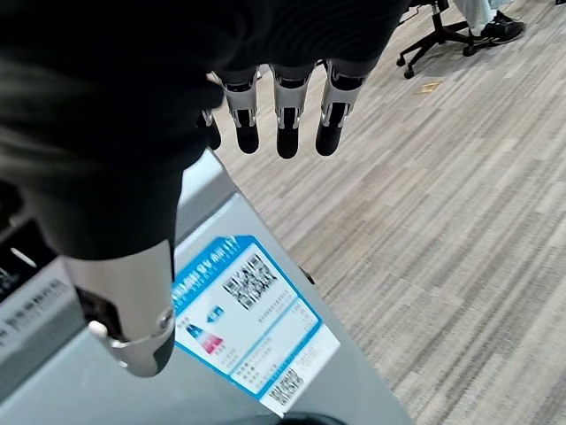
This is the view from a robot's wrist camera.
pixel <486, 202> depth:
83.5 centimeters.
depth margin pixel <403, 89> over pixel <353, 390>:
116.3 centimeters.
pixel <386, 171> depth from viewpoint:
104.9 centimeters.
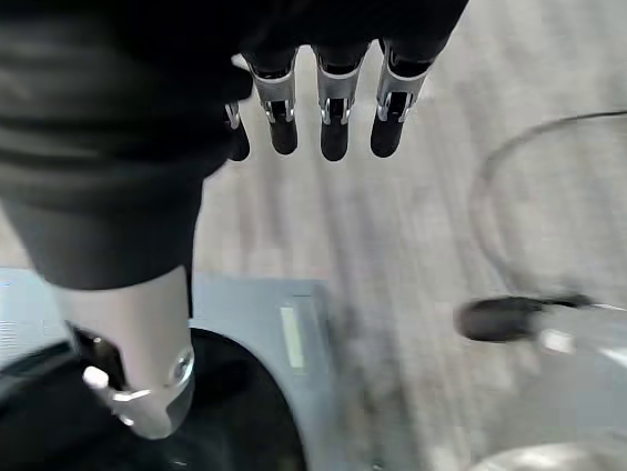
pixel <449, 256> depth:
64.2 centimeters.
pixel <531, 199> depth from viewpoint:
61.7 centimeters.
